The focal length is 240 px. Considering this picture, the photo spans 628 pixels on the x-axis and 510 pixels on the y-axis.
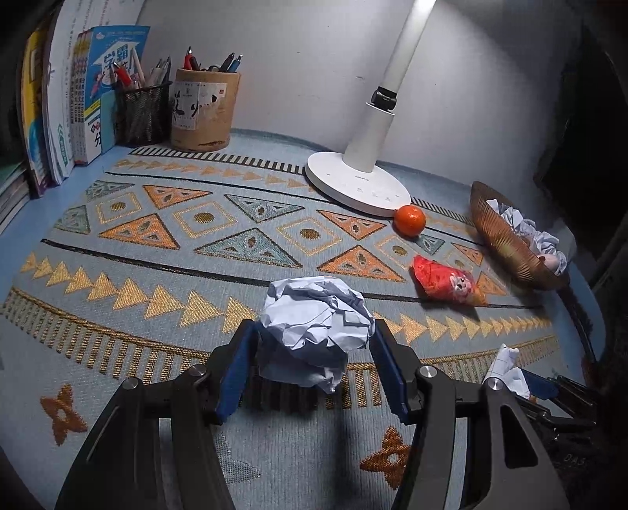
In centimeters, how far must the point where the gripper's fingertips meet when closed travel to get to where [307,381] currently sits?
3.4

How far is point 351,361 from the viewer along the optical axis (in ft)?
0.482

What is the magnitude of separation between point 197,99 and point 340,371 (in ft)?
1.095

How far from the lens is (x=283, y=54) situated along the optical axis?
26.9cm

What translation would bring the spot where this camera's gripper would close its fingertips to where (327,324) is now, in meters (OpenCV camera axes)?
(0.007, -0.009, -0.033)

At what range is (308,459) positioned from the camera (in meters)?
0.097

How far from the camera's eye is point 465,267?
0.894 ft

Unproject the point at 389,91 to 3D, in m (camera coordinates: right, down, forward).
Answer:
(0.108, -0.234, 0.259)

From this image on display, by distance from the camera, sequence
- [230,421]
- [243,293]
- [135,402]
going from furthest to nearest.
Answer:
[243,293] > [230,421] > [135,402]

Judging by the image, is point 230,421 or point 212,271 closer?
point 230,421

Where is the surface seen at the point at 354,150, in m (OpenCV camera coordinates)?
(0.063, -0.164, 0.325)

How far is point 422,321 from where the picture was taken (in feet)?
0.615

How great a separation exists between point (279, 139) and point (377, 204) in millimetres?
216

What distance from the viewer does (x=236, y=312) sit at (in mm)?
150

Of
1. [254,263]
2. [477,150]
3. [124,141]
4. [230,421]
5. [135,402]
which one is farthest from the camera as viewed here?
[477,150]

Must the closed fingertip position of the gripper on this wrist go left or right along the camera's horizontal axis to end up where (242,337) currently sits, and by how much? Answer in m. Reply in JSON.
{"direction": "left", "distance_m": 0.029}

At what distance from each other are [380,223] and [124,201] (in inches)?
11.44

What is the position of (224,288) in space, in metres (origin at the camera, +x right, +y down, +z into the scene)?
(-0.061, 0.019, 0.160)

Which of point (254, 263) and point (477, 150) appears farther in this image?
point (477, 150)

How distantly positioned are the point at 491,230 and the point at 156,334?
0.409 metres

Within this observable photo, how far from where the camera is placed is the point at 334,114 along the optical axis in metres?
0.348

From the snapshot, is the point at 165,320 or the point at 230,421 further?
the point at 165,320

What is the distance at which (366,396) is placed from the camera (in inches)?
5.18

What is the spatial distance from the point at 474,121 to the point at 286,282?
49.1cm

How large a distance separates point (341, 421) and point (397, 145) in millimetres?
433

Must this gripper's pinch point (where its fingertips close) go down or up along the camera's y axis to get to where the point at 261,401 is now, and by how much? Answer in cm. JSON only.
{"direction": "down", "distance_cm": 4.2}

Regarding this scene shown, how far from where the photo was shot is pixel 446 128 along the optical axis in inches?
13.93
